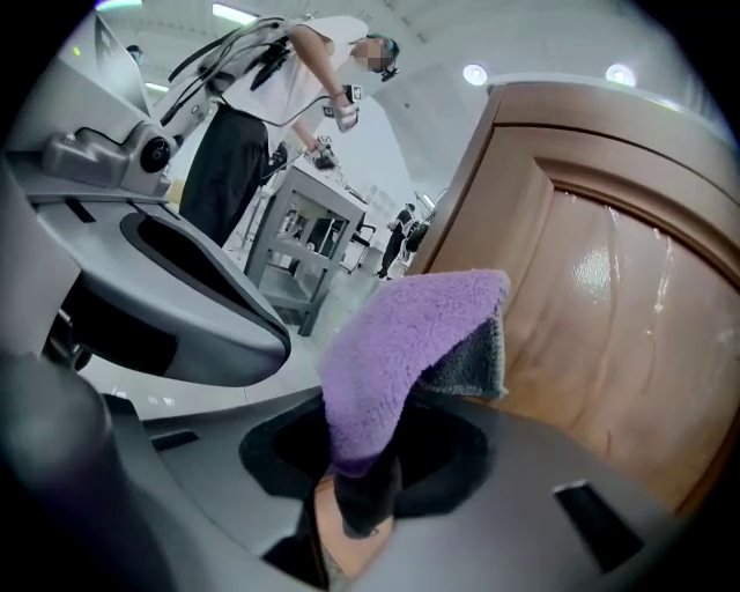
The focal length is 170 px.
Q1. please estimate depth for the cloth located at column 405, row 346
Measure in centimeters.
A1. 6.1 cm

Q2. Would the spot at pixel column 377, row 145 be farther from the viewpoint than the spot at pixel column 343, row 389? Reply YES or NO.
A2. YES

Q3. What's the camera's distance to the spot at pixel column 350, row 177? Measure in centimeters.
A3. 298.7 cm

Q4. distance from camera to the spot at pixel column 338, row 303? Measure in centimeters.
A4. 94.2 cm

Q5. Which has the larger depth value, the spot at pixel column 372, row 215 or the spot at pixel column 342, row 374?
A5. the spot at pixel column 372, row 215

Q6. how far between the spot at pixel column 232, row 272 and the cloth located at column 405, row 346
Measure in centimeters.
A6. 9.5 cm

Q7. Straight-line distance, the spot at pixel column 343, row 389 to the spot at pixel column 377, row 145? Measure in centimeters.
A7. 436.3 cm

